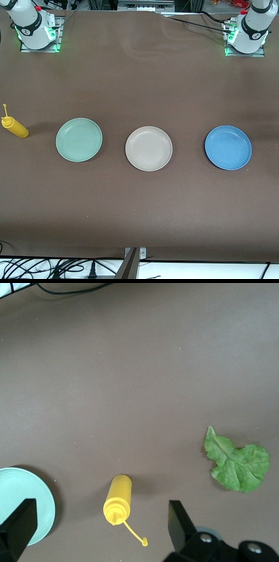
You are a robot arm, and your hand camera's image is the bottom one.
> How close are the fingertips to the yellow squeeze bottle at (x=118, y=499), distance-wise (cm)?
Around 24 centimetres, I'd say.
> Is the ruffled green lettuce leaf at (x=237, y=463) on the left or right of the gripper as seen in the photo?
I'm going with right.
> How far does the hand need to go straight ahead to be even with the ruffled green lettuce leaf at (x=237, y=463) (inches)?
13 inches or so.
